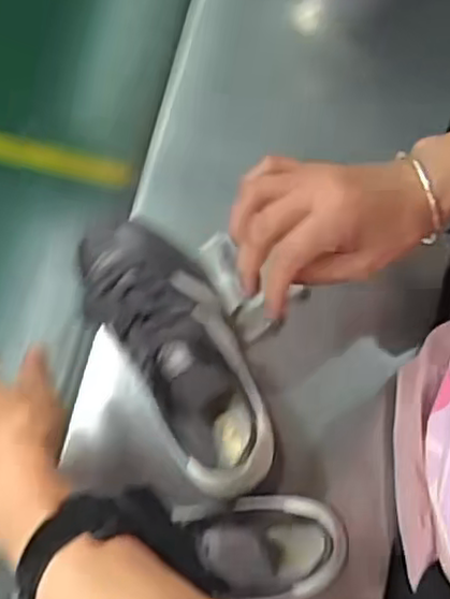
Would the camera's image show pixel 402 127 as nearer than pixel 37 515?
No

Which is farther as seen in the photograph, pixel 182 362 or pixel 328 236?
pixel 182 362

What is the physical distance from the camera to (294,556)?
19.92 inches

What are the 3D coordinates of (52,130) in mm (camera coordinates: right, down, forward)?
(-220, -214, 1014)

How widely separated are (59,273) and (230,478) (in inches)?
12.81

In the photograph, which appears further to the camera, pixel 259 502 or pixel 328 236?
pixel 259 502

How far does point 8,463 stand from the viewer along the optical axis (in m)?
0.41

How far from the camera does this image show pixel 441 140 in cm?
47.9

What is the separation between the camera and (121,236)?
593mm

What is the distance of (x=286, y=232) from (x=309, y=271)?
30mm

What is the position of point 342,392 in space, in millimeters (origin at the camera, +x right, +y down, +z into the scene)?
(96, 77, 593)

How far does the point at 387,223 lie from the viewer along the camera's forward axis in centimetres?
44.1

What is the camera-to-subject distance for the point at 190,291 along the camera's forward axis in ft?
1.88

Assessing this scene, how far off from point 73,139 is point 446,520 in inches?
32.52

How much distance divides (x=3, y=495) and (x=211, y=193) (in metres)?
0.40

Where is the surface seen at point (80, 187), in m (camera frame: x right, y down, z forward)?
(-0.133, -0.102, 0.722)

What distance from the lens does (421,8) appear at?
80.5 centimetres

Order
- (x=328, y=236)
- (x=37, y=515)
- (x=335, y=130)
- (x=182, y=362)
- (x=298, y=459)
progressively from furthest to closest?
(x=335, y=130) → (x=298, y=459) → (x=182, y=362) → (x=328, y=236) → (x=37, y=515)

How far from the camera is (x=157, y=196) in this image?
2.341 feet

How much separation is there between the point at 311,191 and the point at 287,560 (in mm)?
261

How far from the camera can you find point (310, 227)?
0.44m

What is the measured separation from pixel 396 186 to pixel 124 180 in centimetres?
32.8

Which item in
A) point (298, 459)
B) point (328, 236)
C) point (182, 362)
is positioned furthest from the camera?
point (298, 459)
